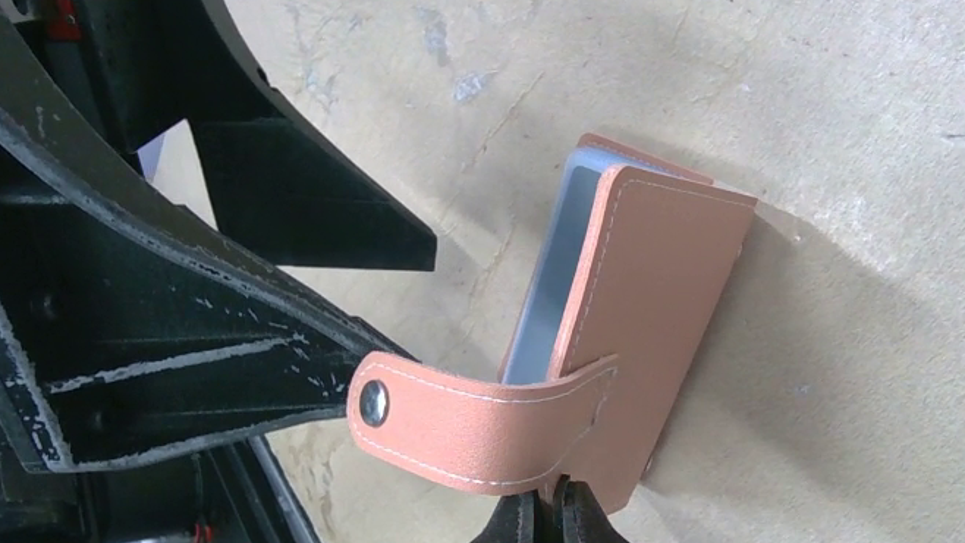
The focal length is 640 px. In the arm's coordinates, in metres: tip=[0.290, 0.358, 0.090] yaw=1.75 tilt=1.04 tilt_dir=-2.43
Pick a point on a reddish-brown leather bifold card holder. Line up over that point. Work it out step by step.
Reddish-brown leather bifold card holder: at (650, 228)
Where the gripper would land: (706, 479)
Offset right in the picture ~ 0.027 m (measured parallel to the ground, though from here the point appears left of the landing spot)
Offset up in the picture ~ 0.061 m
Picture right, in the arm's axes = (cos(yaw), sin(yaw)) = (cos(1.75), sin(1.75)) = (-0.178, 0.984)
Picture up, in the arm's axes = (-sin(yaw), cos(yaw)) = (-0.984, -0.178)
Move = offset right * picture right + offset up * picture up = 0.027 * (-0.178, 0.984) + 0.061 * (-0.984, -0.178) = (-0.065, 0.016) m
New position = tip + move = (0.290, 0.358) + (-0.065, 0.016) = (0.225, 0.374) m
Length of the move = sqrt((-0.065)**2 + 0.016**2) = 0.067 m
Already lined up (within 0.02 m)? 0.067 >= 0.02, so no
